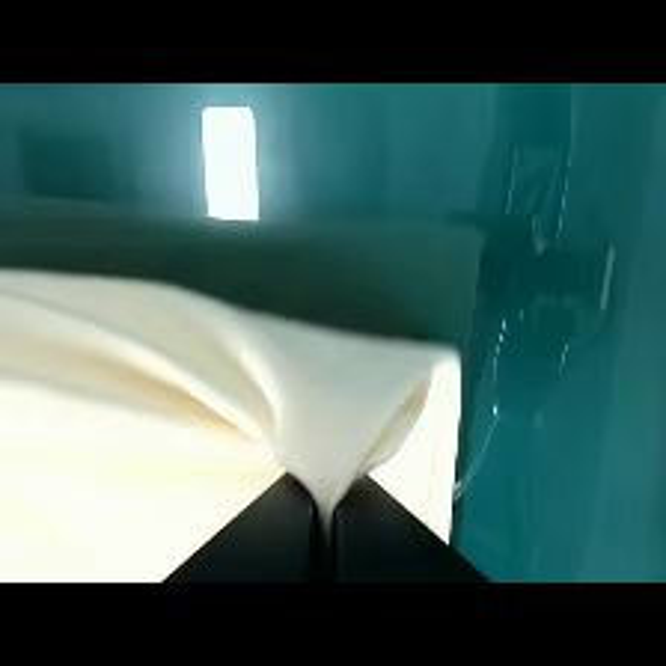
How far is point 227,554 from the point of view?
112 millimetres

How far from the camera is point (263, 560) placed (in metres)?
0.11

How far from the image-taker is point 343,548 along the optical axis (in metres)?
0.12

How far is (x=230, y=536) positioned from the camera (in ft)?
0.39

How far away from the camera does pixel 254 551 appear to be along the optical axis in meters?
0.11

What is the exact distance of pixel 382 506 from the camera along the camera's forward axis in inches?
5.15
